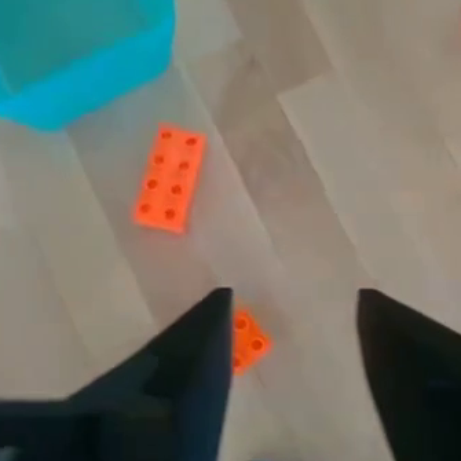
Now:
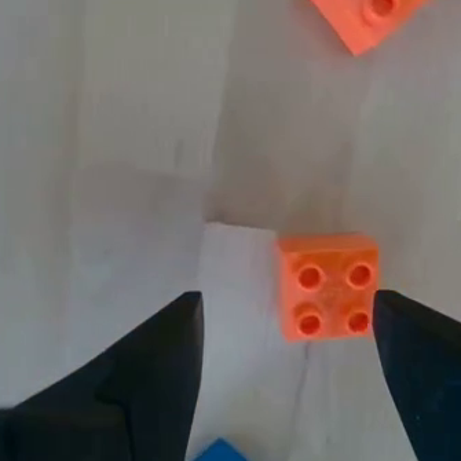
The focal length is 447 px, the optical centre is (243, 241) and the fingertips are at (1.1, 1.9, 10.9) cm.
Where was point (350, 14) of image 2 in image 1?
[165, 220]
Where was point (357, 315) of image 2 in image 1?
[254, 341]
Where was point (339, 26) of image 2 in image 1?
[165, 227]
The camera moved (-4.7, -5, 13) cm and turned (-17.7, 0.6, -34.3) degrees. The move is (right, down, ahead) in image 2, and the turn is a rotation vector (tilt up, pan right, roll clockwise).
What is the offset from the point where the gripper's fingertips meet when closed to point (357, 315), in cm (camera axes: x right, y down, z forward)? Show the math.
In image 1: (254, 341)
Lens distortion: small
Corrected for the turn = (254, 341) rotated by (17.7, -0.6, 34.3) degrees = (232, 197)
Shift in x = 232 - 357 = -125 px
Pixels from centre = 232 - 243 = -11 px
Depth = (focal length * move right - pixels from centre * move ahead) / shift = (447 * (-4.7) - (-11) * 13) / (-125) = (-2100.9 - (-143)) / (-125) = -1957.9 / (-125) = 15.7 cm
Right of the camera = (x - centre x) * depth / focal length = (357 - 243) * 15.7 / 447 = 4.0 cm
Down from the camera = (y - centre y) * depth / focal length = (315 - 241) * 15.7 / 447 = 2.6 cm
Offset = (right, down, depth) - fingertips = (4.0, 2.6, 15.7) - (1.1, 1.9, 10.9) = (2.9, 0.7, 4.8) cm
Would closing now pinch that exact spot? no
